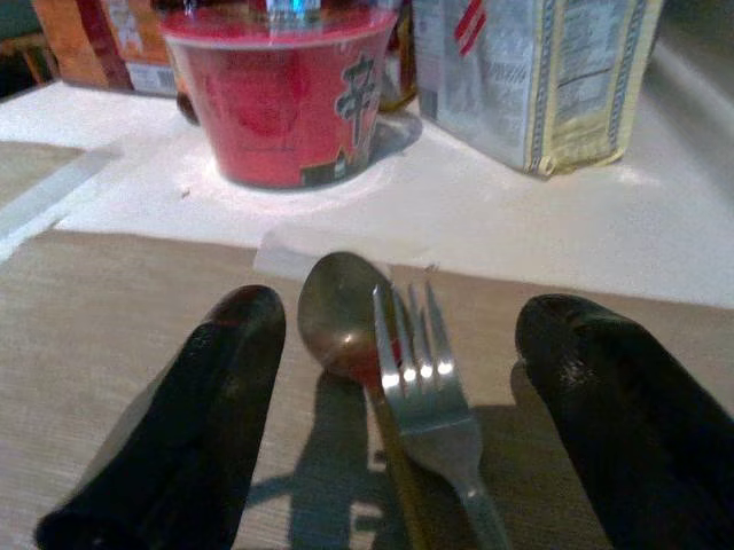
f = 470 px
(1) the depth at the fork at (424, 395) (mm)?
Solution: 141 millimetres
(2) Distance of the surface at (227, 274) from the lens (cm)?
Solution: 20.5 centimetres
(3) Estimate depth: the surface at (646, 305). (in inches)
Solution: 7.2 inches
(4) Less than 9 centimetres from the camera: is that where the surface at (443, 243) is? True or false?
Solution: false
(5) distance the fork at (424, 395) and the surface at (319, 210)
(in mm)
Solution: 140 millimetres
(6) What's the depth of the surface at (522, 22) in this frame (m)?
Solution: 0.231 metres
